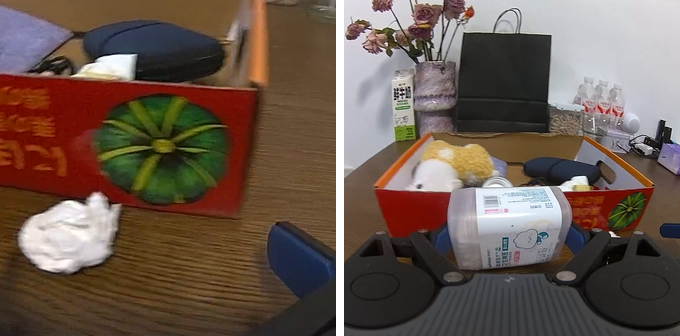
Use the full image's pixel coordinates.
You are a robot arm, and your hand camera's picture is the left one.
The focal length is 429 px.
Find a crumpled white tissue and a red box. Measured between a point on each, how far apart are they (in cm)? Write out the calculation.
Crumpled white tissue: pixel (70, 234), depth ≈ 17.3 cm
Red box: pixel (84, 145), depth ≈ 19.3 cm
Gap in the image plane ≈ 3.6 cm
Depth gap = 19.3 - 17.3 = 2.0 cm
Straight-line distance = √(gap in the image plane² + depth gap²) = √(3.6² + 2.0²) = 4.1 cm
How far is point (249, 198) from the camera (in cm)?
21.3
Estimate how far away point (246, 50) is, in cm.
24.2
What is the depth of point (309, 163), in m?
0.234
